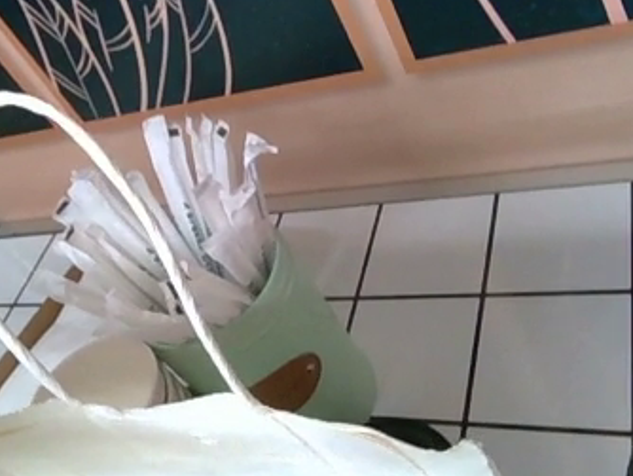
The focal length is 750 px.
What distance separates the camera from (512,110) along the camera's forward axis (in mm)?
579

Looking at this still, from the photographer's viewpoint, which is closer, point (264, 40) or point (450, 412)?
point (450, 412)

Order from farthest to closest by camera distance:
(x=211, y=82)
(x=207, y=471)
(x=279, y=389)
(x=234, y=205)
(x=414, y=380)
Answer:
1. (x=211, y=82)
2. (x=414, y=380)
3. (x=279, y=389)
4. (x=234, y=205)
5. (x=207, y=471)

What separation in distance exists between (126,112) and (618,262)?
0.451m

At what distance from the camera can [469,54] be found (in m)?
0.555

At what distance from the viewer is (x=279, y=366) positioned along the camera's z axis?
444 mm

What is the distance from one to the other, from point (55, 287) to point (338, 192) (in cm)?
32.6

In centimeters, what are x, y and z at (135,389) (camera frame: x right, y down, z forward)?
(-9.9, 8.2, 40.5)

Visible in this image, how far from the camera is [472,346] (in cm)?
52.6

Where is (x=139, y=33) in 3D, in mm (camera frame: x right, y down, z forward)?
(-151, -174, 622)

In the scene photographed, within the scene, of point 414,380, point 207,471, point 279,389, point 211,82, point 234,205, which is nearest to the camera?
point 207,471

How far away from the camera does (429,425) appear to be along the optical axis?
50.1 cm

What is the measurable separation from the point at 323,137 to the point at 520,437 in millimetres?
309

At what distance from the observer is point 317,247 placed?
65.0cm

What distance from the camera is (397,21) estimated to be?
1.802 feet

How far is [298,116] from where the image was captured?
2.136ft

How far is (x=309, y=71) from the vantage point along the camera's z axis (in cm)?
60.7

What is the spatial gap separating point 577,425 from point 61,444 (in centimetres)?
31.8

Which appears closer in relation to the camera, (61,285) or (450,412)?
(61,285)

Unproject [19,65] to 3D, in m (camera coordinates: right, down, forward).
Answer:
(-0.284, -0.165, 0.691)

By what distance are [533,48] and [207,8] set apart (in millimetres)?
250

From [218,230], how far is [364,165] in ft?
1.002
